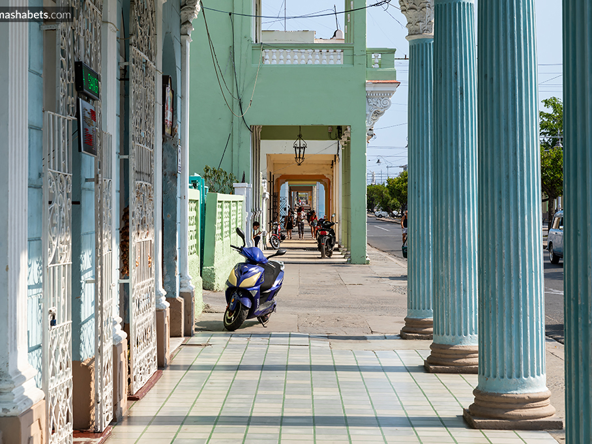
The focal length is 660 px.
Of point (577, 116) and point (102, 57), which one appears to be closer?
point (577, 116)

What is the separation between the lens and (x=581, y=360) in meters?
2.74

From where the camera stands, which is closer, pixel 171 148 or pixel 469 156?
pixel 469 156

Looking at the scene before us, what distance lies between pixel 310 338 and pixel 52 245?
4783 mm

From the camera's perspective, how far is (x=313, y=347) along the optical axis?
7.42 m

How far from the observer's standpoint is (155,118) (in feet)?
21.2

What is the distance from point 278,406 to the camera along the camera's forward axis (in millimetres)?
5123

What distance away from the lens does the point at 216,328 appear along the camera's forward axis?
857 cm

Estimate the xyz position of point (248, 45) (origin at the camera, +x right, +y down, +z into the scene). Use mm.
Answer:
(-1259, -4692, 17593)

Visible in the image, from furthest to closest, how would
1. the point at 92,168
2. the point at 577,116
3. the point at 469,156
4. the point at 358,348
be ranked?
1. the point at 358,348
2. the point at 469,156
3. the point at 92,168
4. the point at 577,116

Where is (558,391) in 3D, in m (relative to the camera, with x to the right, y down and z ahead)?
(2.25, 1.45, 5.62)

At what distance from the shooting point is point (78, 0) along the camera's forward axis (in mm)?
4077

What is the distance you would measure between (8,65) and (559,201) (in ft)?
174

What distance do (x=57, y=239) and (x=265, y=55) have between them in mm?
14741

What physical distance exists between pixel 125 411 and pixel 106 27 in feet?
9.16

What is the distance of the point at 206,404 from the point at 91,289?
4.43 ft

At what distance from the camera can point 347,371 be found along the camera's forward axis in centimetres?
626

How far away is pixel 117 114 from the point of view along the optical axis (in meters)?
5.18

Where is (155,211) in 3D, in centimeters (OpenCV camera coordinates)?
(-137, -10, 644)

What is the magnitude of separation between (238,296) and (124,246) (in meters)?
3.09

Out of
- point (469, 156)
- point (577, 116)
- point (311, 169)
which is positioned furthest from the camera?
point (311, 169)

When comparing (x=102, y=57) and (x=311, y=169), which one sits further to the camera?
(x=311, y=169)

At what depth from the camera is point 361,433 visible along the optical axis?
450 cm
